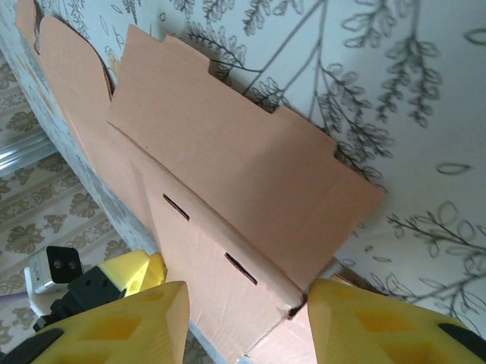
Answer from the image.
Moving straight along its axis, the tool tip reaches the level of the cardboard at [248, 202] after 1.7 centimetres.
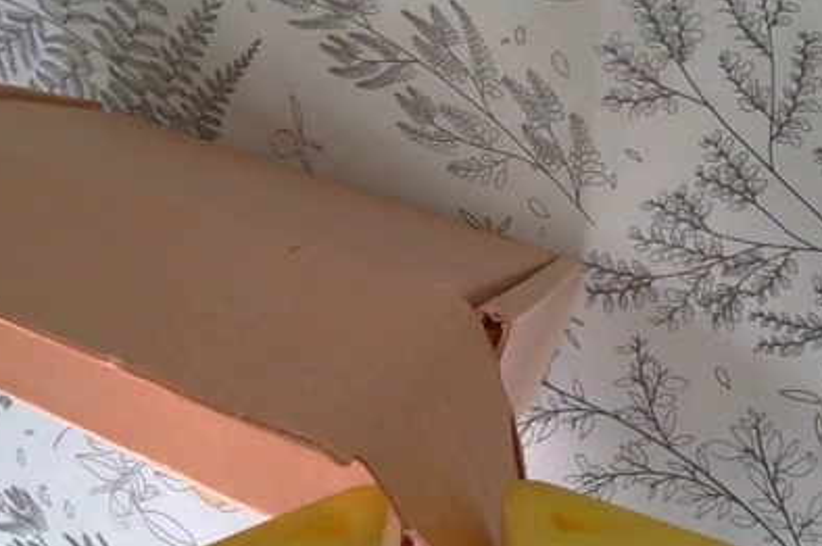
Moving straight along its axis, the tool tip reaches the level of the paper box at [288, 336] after 1.0 centimetres.
